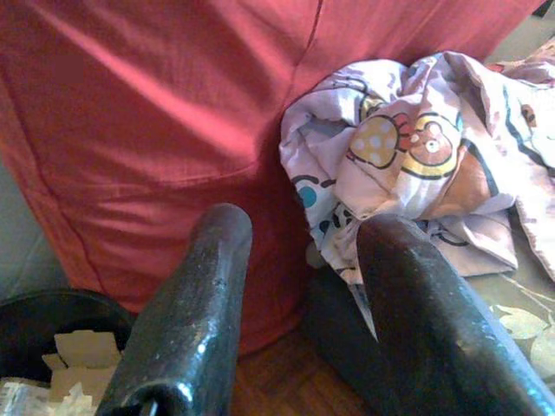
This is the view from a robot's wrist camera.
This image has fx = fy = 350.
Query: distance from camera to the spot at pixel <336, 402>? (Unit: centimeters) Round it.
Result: 66 centimeters
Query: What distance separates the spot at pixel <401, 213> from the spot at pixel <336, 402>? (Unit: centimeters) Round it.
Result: 48 centimeters
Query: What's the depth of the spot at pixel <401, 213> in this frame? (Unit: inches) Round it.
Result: 14 inches
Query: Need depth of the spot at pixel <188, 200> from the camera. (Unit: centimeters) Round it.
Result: 41 centimeters
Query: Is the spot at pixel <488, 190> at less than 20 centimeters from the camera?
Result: no
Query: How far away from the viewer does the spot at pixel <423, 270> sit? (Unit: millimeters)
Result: 69 millimeters
